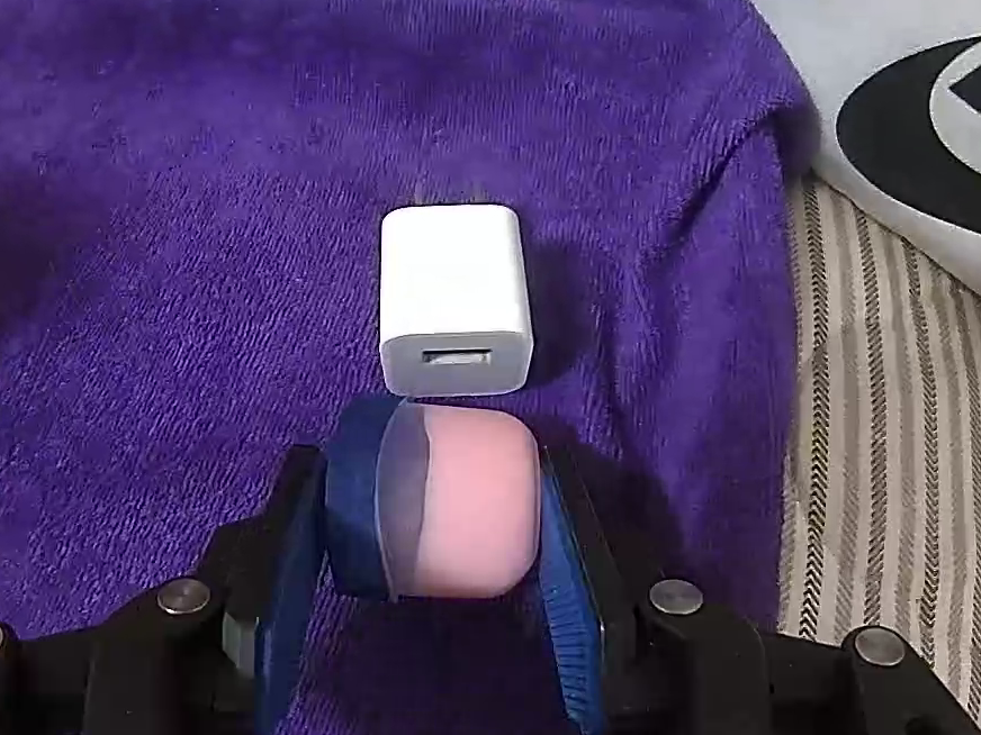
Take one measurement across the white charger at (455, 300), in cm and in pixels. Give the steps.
Real size: about 2.6 cm
Opposite edges: (381, 303), (527, 298)
Apparent size = sqrt((527 - 381)^2 + (303 - 298)^2) = 146 px
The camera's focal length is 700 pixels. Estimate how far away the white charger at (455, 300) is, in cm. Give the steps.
Distance = focal length * real size / apparent size = 700 * 2.6 / 146 = 12.5 cm
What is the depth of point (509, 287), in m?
0.122
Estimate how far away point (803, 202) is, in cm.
16.8
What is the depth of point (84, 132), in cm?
18.4
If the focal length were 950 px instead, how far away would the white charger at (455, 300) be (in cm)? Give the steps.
Distance = focal length * real size / apparent size = 950 * 2.6 / 146 = 16.9 cm
